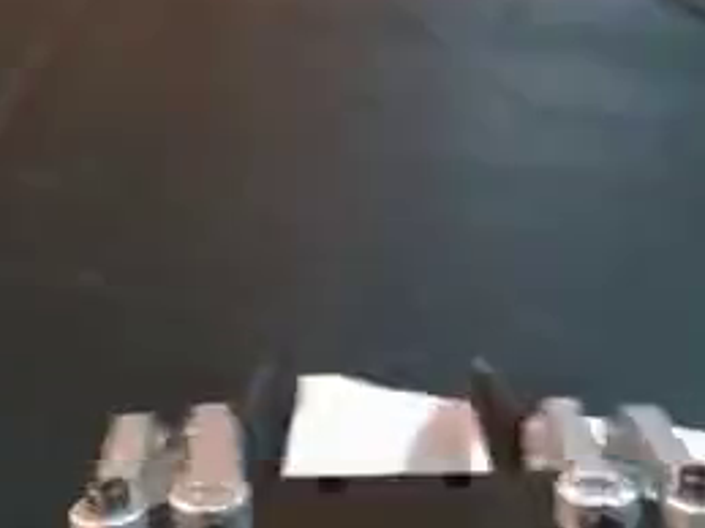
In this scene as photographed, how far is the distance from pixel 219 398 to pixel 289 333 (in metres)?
0.029

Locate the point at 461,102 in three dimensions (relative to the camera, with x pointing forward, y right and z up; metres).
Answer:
(0.342, 0.042, 0.063)

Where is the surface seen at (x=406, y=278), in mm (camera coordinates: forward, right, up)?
(273, 16, -4)

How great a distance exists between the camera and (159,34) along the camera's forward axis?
352 mm

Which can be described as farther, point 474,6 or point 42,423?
point 474,6

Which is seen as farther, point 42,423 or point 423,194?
point 423,194

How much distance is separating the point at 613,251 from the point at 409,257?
6.8 centimetres

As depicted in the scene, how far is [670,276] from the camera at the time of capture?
287 mm

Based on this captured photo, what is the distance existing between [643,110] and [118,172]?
0.203 meters

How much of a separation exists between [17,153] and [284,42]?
4.67 inches

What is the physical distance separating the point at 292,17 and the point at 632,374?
0.670 ft

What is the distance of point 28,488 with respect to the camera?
212 mm

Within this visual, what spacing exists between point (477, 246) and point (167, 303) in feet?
0.324

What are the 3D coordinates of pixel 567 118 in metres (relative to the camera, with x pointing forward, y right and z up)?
(0.341, 0.082, 0.056)

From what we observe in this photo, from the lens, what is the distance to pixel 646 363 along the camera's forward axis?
0.260 metres

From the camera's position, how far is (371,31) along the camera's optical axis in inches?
14.59

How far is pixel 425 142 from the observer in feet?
1.057

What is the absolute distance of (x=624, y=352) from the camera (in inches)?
10.34

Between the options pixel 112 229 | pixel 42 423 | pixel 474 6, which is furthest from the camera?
pixel 474 6

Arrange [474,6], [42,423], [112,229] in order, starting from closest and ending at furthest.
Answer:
[42,423] → [112,229] → [474,6]

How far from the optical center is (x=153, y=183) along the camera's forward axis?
0.290m

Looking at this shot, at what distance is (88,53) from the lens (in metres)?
0.338

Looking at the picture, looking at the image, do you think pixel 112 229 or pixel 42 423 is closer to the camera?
pixel 42 423
